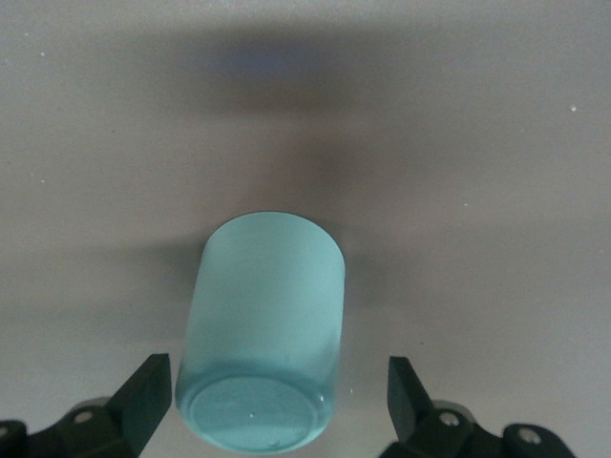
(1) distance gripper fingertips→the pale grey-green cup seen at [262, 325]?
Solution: About 4.5 centimeters.
